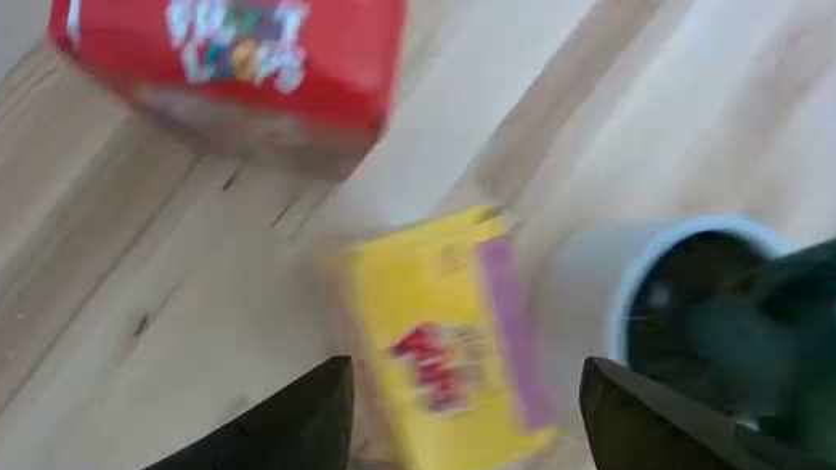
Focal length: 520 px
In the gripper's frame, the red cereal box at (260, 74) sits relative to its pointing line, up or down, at 6.0cm up.
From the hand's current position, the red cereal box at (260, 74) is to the left.
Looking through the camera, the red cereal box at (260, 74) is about 11.5cm away.
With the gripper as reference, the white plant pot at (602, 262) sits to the right.
